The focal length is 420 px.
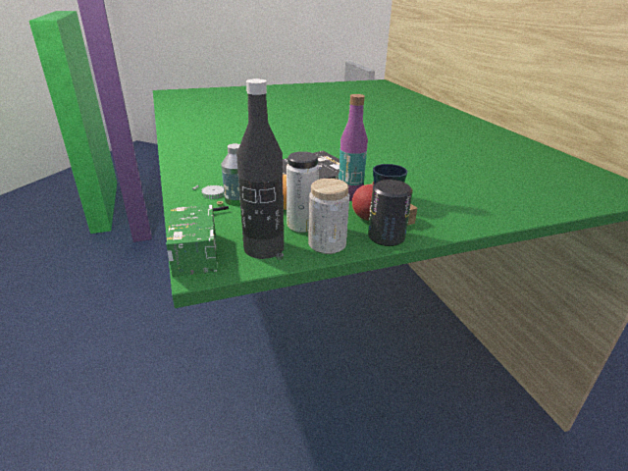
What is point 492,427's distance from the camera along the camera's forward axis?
1.474 m

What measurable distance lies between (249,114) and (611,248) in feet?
3.683

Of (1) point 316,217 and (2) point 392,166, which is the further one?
(2) point 392,166

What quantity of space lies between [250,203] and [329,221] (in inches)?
5.50

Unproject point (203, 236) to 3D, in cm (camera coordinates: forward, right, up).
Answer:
(69.9, -18.3, -0.2)

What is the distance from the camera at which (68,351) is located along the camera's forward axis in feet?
5.673

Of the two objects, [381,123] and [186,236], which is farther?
[381,123]

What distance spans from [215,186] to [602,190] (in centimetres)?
96.3

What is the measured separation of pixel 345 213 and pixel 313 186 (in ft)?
0.245

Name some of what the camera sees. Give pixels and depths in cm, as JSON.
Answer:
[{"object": "gear", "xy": [213, 191], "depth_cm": 97.5}, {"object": "jar", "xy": [300, 188], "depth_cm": 79.0}, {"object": "bottle", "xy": [260, 180], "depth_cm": 68.3}]

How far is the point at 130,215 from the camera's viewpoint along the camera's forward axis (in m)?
2.373

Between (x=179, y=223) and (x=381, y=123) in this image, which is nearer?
(x=179, y=223)

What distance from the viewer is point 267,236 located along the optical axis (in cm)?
74.0

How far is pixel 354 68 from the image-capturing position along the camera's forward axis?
2.680 metres

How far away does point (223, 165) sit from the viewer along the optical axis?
0.905 metres

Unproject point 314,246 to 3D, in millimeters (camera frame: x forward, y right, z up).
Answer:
(777, 1, -21)

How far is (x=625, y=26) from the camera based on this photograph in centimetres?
107.9

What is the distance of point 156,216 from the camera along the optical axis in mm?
2739
